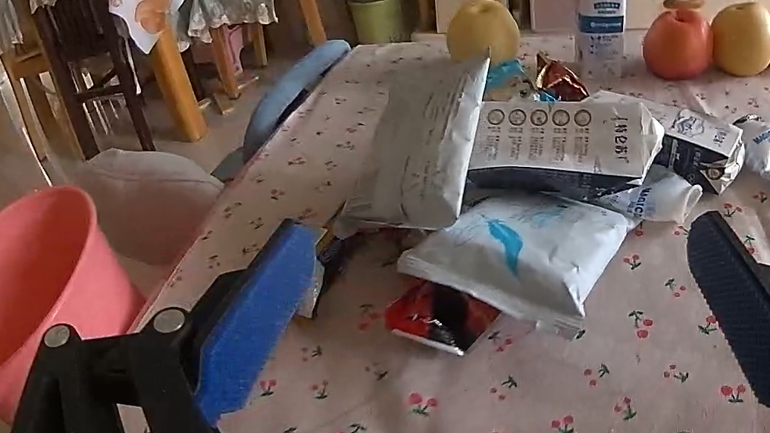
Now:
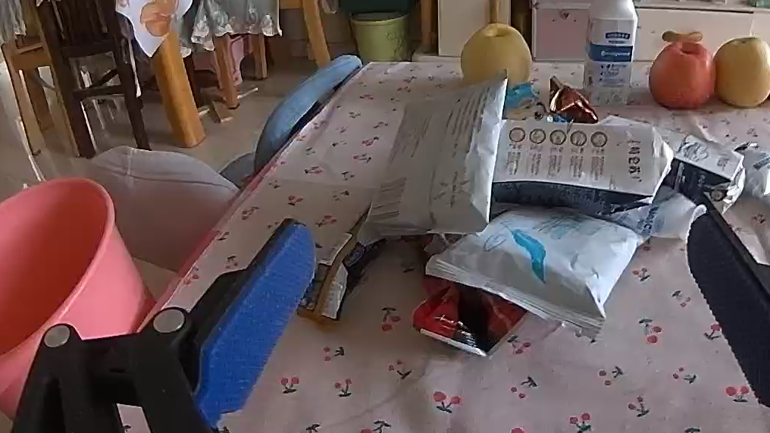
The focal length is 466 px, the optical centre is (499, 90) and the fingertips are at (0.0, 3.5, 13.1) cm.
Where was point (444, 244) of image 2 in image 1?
[420, 237]
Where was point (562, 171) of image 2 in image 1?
[544, 154]
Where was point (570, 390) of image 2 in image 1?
[552, 391]
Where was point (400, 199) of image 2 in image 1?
[374, 191]
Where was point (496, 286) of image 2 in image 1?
[467, 283]
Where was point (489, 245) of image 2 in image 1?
[461, 238]
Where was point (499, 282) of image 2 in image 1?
[470, 279]
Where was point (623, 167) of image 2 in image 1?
[609, 148]
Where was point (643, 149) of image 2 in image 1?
[631, 127]
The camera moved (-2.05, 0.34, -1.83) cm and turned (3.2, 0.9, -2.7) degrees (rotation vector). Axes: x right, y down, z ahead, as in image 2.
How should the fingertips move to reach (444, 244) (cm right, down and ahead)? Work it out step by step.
Same point in image 1: (420, 237)
Lens distortion: small
Corrected for the turn = (420, 237) rotated by (-3.2, -0.9, 2.7) degrees = (403, 262)
Disparity in x = 403 − 444 = -41 px
Pixels from centre = 403 − 499 = -96 px
Depth = (focal length × move right − pixels from centre × move ahead) / disparity = (466 × (-2.05) − (-96) × (-1.83)) / (-41) = (-955.3 − 175.68) / (-41) = -1130.98 / (-41) = 27.6 cm
Right of the camera ≈ -3.3 cm
Down from the camera ≈ 9.5 cm
From the fingertips = (right, down, depth) − fingertips = (-3.3, 9.5, 27.6) − (0.0, 3.5, 13.1) = (-3.3, 6.0, 14.5) cm
Between the fingers? no
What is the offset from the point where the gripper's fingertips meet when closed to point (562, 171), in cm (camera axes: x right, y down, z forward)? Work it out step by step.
Same point in image 1: (544, 154)
Lens distortion: small
Corrected for the turn = (544, 154) rotated by (-3.2, -0.9, 2.7) degrees = (533, 183)
Disparity in x = 533 − 562 = -29 px
Pixels from centre = 533 − 499 = 34 px
Depth = (focal length × move right − pixels from centre × move ahead) / disparity = (466 × (-2.05) − 34 × (-1.83)) / (-29) = (-955.3 − (-62.22)) / (-29) = -893.08 / (-29) = 30.8 cm
Right of the camera ≈ 4.3 cm
Down from the camera ≈ 5.5 cm
From the fingertips = (right, down, depth) − fingertips = (4.3, 5.5, 30.8) − (0.0, 3.5, 13.1) = (4.3, 2.0, 17.7) cm
Between the fingers? no
